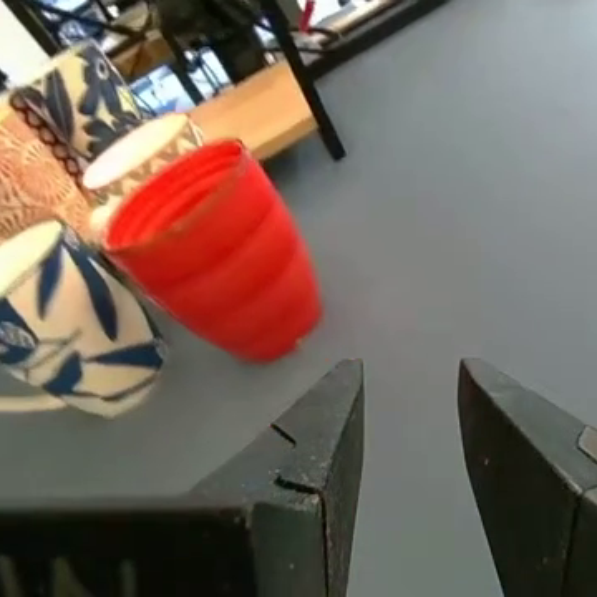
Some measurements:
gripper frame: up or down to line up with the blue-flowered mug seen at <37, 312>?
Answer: Down.
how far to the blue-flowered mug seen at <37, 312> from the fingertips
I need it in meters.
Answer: About 0.247 metres.
